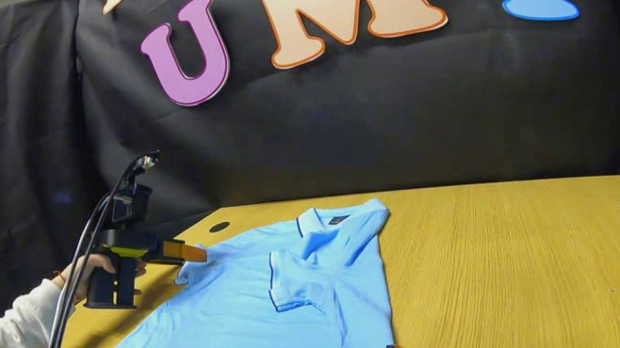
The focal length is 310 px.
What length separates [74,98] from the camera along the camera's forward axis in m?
0.827

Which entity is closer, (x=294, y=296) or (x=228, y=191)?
(x=294, y=296)

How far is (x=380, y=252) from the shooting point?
39.8 centimetres

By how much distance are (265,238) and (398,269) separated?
0.295 m

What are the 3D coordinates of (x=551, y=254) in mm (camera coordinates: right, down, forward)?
(301, 95, 273)

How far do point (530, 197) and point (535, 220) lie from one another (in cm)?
9.6

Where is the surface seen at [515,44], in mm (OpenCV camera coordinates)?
(376, -300, 418)

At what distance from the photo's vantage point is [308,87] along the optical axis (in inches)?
24.17

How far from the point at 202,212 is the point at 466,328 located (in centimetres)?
78.7

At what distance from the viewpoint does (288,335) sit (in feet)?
0.897

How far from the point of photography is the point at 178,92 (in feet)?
2.365

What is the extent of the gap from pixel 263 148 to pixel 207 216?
0.278 meters

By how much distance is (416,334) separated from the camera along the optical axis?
0.232 meters

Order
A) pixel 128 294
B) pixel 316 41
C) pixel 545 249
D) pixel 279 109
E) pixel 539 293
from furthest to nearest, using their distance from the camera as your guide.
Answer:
pixel 279 109 → pixel 316 41 → pixel 128 294 → pixel 545 249 → pixel 539 293

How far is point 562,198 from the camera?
38.6cm

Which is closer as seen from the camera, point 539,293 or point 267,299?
point 539,293

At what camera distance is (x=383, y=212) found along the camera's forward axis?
49.3 cm

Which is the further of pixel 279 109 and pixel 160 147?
pixel 160 147

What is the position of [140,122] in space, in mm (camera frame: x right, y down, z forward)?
(-504, -198, 803)

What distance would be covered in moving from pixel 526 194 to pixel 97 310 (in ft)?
2.709

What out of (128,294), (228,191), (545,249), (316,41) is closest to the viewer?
(545,249)

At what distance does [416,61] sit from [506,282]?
455mm

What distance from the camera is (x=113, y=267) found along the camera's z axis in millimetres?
340
